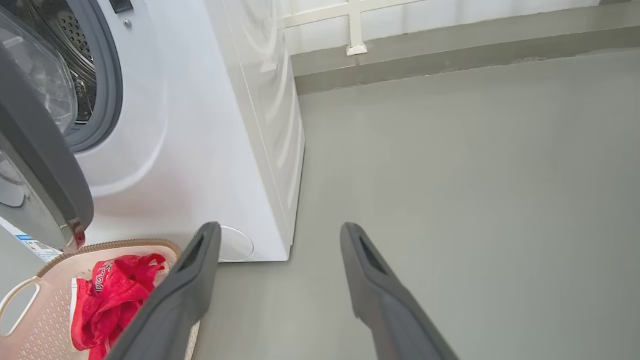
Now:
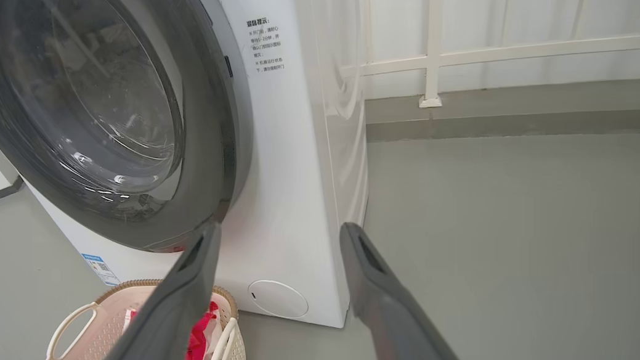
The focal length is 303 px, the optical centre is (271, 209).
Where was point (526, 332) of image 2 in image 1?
[445, 237]
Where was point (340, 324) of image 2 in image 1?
[285, 257]
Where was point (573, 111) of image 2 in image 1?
[482, 45]
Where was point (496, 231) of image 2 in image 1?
[419, 159]
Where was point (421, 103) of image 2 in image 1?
[348, 51]
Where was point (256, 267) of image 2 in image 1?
[197, 214]
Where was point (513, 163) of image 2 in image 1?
[432, 98]
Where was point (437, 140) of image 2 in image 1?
[366, 85]
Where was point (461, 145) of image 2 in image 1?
[387, 87]
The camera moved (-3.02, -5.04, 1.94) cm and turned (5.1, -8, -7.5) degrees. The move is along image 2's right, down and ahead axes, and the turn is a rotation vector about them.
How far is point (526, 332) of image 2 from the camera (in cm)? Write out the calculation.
Match in image 1: (445, 237)
Lens distortion: too large to triangulate
Depth by eye ≈ 45.5 cm
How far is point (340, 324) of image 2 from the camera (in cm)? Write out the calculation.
Match in image 1: (285, 257)
Lens distortion: small
With the camera's turn undone = (285, 257) rotated by (-5.1, 8, 7.5) degrees = (320, 290)
Disparity in y = 290 − 324 = -34 px
Pixels from centre = 290 − 209 = 81 px
Depth = (focal length × move down − pixels from centre × move ahead) ÷ disparity = (303 × (-5.04) − 81 × 1.94) ÷ (-34) = (-1527.12 − 157.14) ÷ (-34) = -1684.26 ÷ (-34) = 49.5 cm
